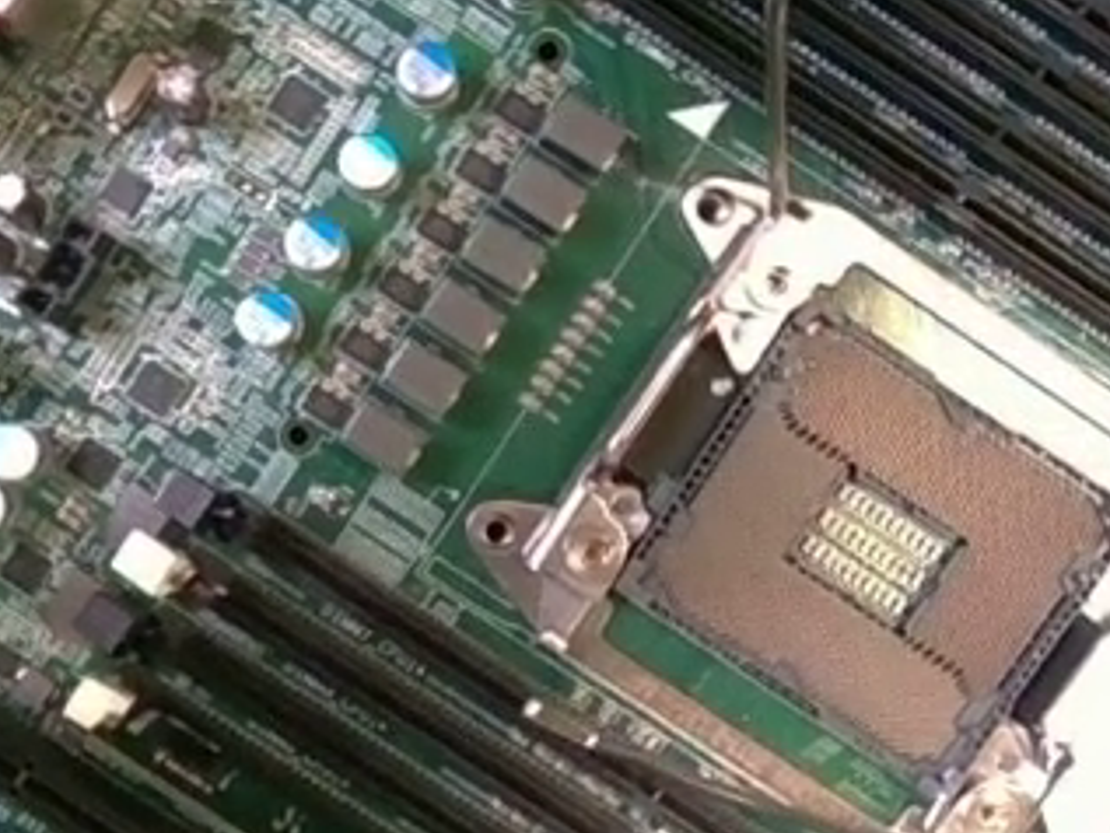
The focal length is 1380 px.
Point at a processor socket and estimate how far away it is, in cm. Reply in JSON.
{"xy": [866, 523], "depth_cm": 20.3}
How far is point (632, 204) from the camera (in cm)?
20.1
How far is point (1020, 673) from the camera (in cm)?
20.1
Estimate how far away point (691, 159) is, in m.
0.200
